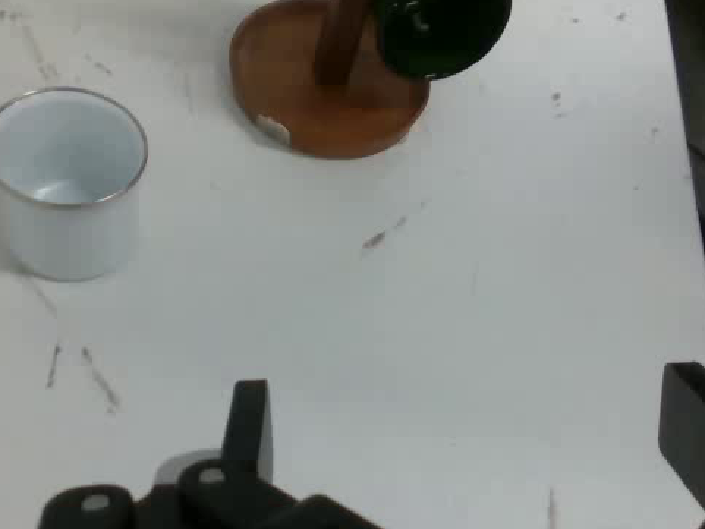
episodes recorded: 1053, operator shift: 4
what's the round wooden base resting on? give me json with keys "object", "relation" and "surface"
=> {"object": "round wooden base", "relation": "on", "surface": "white tabletop"}
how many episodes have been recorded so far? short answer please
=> 1053 episodes
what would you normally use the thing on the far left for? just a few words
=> drinking from
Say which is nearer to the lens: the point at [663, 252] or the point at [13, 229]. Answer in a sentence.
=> Of the two, the point at [663, 252] and the point at [13, 229], the one nearest the camera is the point at [13, 229].
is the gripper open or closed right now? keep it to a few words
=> it's open
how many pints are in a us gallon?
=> there are 8 us pints in a us gallon.
